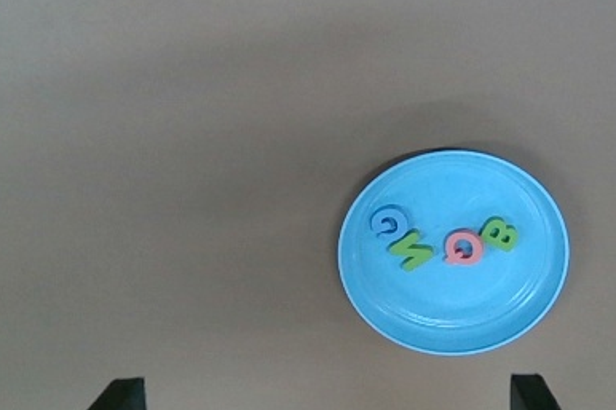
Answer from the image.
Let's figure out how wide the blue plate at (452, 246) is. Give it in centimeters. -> It's about 19.8 cm across.
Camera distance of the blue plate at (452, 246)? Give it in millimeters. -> The depth is 545 mm.
